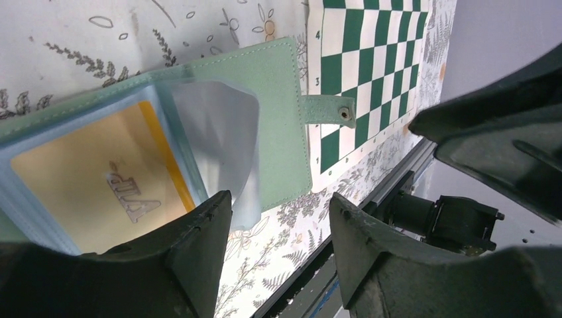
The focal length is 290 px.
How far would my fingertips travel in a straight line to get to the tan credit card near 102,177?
0.081m
